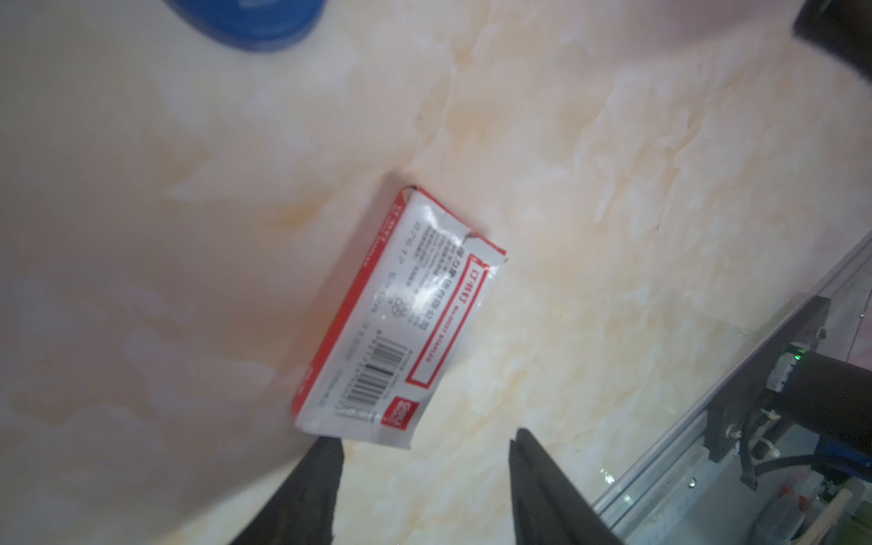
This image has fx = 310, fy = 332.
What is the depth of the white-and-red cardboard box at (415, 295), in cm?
8.8
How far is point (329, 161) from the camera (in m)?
0.081
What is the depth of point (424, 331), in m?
0.094
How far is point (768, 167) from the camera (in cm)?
19.3
